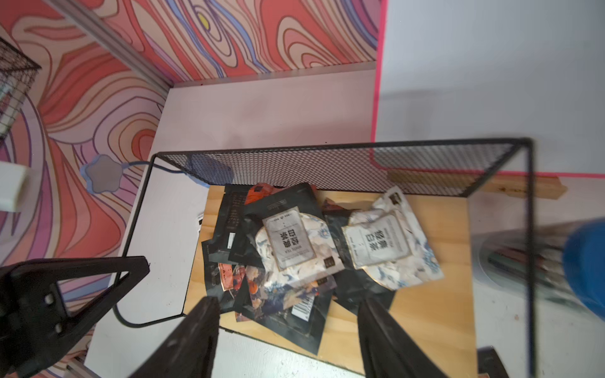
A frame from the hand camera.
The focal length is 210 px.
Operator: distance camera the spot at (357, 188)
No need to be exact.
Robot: Somewhere near 23 cm.
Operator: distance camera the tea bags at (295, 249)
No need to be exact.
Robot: Somewhere near 20 cm.
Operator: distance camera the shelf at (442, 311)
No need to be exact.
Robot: Somewhere near 18 cm.
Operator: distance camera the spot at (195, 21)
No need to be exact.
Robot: Somewhere near 44 cm.
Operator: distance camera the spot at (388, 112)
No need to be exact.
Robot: Somewhere near 26 cm.
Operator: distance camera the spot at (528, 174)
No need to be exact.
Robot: Somewhere near 12 cm.
